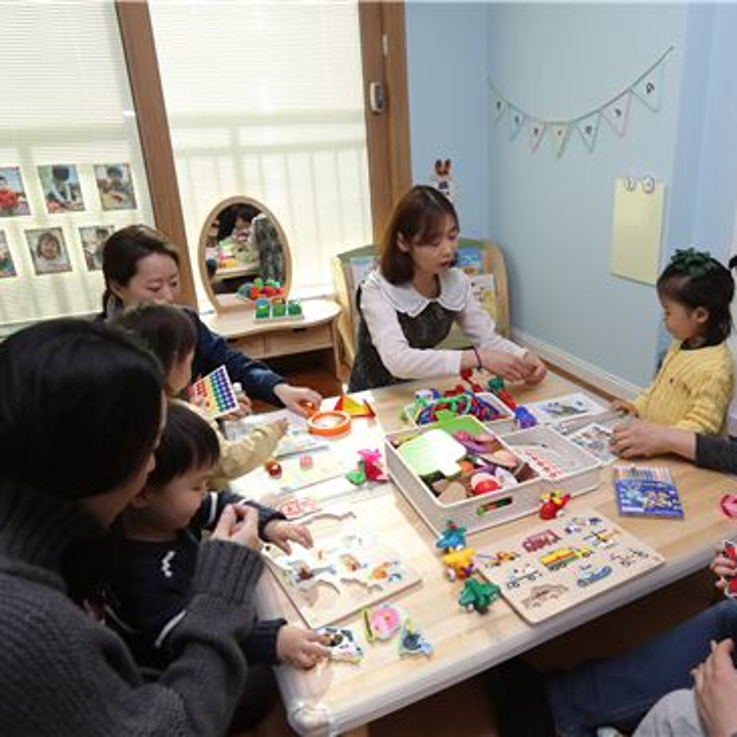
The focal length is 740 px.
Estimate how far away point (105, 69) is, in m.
3.024
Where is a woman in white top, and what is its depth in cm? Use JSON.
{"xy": [425, 305], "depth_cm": 216.2}
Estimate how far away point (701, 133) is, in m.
2.856
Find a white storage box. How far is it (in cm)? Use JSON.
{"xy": [504, 498], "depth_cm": 134.5}
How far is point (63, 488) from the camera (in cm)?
90.8
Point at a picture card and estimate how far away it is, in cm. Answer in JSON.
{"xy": [564, 407], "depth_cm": 180.4}
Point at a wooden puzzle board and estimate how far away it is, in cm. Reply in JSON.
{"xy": [564, 564], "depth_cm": 125.0}
